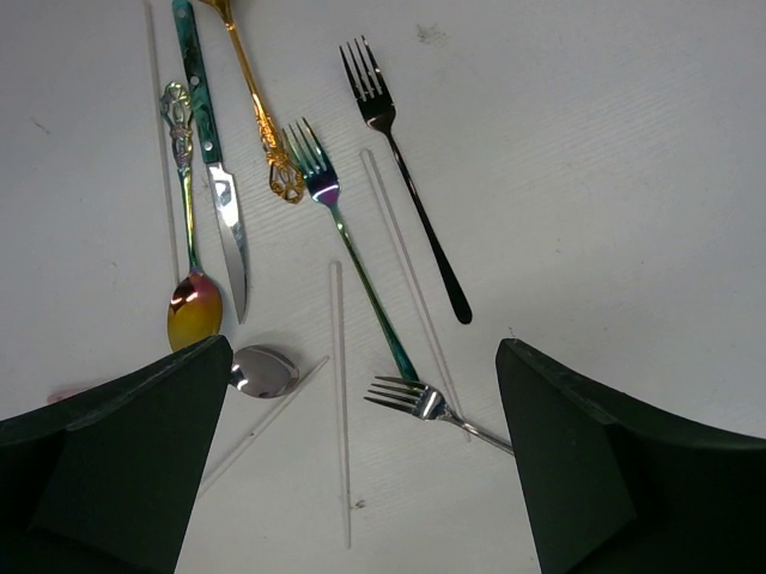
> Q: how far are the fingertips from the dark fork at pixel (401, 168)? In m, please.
0.21 meters
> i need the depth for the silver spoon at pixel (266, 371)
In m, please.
0.35 meters
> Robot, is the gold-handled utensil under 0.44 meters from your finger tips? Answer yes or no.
yes
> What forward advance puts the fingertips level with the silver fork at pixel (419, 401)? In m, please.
0.08 meters
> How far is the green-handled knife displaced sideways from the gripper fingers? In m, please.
0.11 meters to the left
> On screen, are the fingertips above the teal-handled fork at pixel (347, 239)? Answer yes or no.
no
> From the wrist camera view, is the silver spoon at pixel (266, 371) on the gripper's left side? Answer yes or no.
yes
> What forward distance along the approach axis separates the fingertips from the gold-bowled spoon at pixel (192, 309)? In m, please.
0.12 meters
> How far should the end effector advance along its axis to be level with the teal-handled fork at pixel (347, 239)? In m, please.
0.17 meters
